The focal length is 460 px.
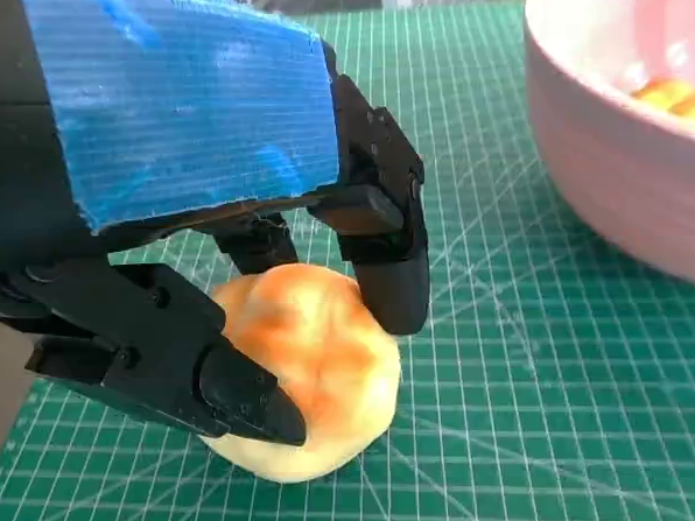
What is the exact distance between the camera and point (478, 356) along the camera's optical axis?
7.19 inches

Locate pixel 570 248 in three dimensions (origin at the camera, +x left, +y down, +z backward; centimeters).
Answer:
(-10.3, -0.5, -21.2)

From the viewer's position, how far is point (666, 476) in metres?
0.150

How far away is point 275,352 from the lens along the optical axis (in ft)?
0.450

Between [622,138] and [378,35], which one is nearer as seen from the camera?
[622,138]

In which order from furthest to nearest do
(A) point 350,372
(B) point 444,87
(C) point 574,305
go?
(B) point 444,87, (C) point 574,305, (A) point 350,372

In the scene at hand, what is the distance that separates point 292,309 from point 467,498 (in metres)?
0.086

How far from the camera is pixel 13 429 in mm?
179

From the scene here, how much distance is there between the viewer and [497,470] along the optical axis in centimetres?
15.5

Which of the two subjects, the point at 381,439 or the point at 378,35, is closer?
the point at 381,439

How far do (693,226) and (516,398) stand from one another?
81 mm

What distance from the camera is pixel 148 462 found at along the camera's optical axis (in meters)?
0.168

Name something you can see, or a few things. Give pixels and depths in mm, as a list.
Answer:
- round bread bun (308, 384): 137 mm

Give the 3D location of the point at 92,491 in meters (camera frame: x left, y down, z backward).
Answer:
(0.093, 0.084, -0.162)

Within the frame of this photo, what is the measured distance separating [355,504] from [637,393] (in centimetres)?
11.0

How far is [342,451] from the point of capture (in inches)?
5.33

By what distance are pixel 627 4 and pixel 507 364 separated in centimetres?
18.4

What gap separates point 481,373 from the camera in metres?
0.178
